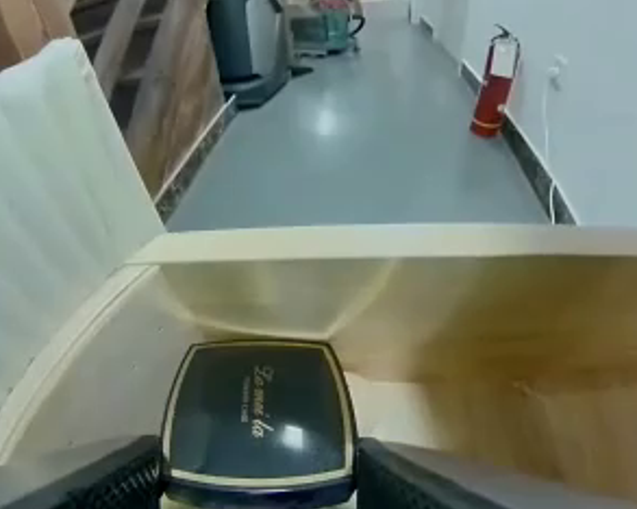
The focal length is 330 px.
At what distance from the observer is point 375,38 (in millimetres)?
2965

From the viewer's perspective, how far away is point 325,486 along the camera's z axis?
0.274 feet

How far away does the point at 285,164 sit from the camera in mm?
1398

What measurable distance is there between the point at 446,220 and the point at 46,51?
1.186 metres

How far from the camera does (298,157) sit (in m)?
1.432

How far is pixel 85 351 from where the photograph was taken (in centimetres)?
8.4

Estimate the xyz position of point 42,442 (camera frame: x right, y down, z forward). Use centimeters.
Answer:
(-8.3, 5.7, 6.9)

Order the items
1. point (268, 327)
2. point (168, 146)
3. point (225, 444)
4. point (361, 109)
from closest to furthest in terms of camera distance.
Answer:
point (225, 444) < point (268, 327) < point (168, 146) < point (361, 109)

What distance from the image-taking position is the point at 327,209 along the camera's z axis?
3.889 feet

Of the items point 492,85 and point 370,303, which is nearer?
point 370,303

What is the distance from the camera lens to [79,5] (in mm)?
727

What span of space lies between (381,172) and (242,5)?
1065 millimetres

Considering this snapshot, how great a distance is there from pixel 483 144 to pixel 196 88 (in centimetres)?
130.8

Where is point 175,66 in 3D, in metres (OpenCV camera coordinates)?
(-0.507, -0.713, 1.065)

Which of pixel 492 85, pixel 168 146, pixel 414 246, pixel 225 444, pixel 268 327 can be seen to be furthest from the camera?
pixel 492 85

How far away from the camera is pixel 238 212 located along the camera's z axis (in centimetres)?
118.1

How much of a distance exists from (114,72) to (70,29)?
224mm

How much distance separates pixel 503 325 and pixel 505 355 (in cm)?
3.0

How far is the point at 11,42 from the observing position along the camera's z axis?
33.3cm

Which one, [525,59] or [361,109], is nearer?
[525,59]

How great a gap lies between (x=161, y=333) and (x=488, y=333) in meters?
0.137

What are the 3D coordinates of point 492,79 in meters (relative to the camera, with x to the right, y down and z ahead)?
(0.751, -0.739, 1.276)
